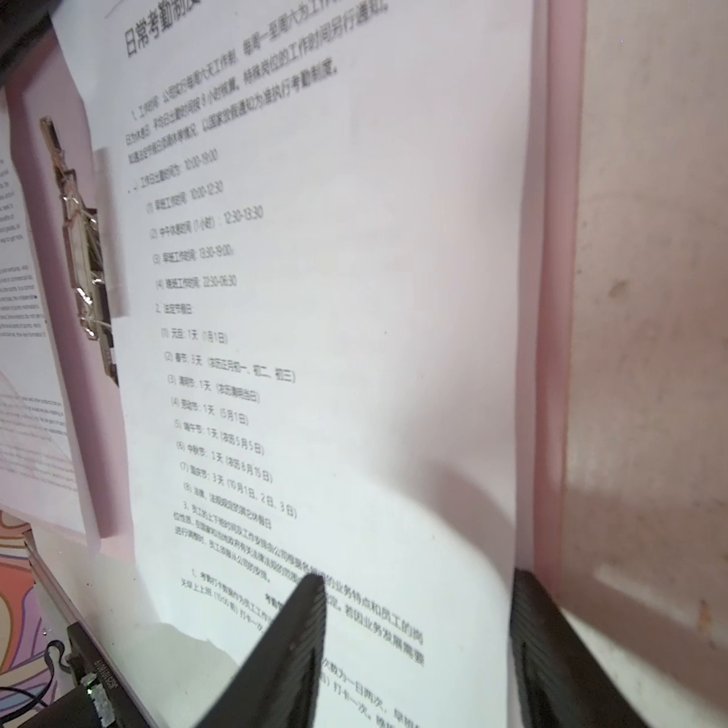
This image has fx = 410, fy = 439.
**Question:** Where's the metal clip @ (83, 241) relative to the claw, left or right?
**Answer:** left

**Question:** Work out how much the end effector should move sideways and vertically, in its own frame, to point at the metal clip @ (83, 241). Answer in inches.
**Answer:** 6.3 in left, 1.9 in up

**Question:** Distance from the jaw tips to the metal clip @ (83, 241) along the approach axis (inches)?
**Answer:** 5.8 in

